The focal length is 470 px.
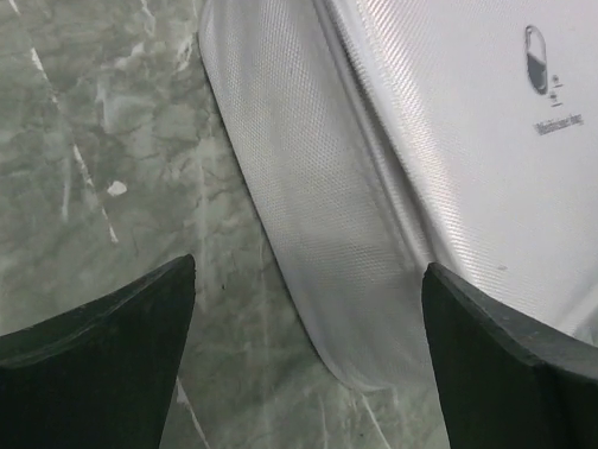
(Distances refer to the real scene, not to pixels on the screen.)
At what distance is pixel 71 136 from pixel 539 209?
19.4 centimetres

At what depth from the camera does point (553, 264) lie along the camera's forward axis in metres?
0.193

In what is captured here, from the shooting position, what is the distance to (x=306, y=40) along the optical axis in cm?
16.5

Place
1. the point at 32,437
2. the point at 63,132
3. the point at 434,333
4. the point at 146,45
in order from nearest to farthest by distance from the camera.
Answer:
1. the point at 32,437
2. the point at 434,333
3. the point at 63,132
4. the point at 146,45

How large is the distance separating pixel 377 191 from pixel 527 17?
0.150 meters

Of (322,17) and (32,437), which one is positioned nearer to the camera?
(32,437)

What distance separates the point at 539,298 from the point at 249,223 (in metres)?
0.128

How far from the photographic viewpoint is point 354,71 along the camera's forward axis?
15.1cm

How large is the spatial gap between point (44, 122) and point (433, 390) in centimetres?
23.3

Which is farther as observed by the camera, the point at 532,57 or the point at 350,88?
the point at 532,57

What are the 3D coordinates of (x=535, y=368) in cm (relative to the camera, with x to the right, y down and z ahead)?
(3.6, 2.2, 6.8)

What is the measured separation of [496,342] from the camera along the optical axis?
83 mm

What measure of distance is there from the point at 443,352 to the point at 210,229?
0.119 m

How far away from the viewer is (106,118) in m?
0.191

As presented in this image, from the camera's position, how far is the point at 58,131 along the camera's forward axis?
179 millimetres

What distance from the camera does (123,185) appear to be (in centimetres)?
18.8

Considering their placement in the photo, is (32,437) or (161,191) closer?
(32,437)

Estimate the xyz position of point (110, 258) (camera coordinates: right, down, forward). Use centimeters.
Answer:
(-7.1, 1.3, 17.9)

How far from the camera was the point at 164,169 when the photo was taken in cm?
20.0

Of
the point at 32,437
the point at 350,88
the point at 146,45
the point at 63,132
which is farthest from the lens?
the point at 146,45

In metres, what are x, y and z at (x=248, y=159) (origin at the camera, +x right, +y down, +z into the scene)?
(-0.022, -0.029, 0.209)

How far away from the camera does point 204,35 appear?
0.218 m

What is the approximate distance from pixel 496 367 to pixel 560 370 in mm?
19
